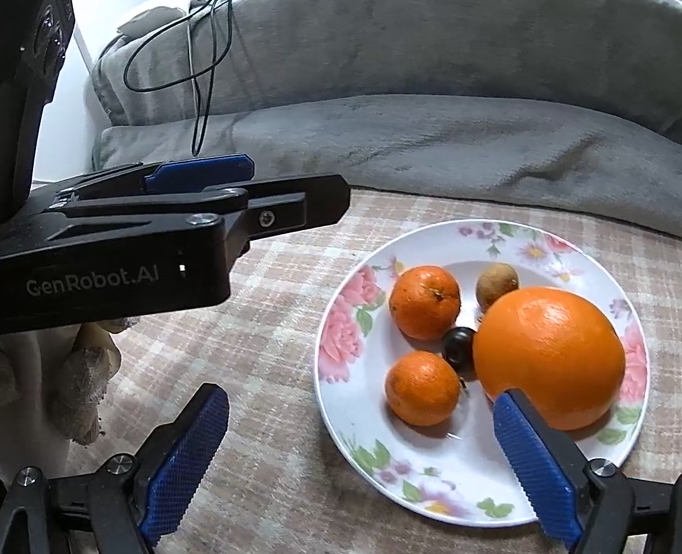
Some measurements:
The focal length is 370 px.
the large orange at x=551, y=355 depth value ... 12 cm.
camera range to the dark plum at x=459, y=346 ... 18 cm.
the flowered plate at x=349, y=331 range from camera ... 20 cm.
camera range gap point x=374, y=78 over the brown longan at x=497, y=285 ... 11 cm.
3D distance between the dark plum at x=459, y=346 and the large orange at x=551, y=355 ... 6 cm.
far object point x=182, y=343 vs point x=642, y=458 ... Point x=182, y=343.
depth reading for point x=433, y=29 ... 24 cm.
sensor-to-point x=427, y=176 distance ... 29 cm.
